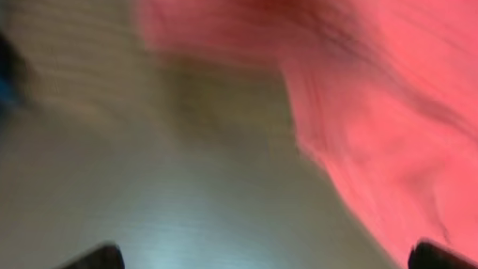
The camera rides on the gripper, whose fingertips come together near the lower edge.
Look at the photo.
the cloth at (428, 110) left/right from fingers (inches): 5.5 right
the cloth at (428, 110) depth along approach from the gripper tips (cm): 17.9
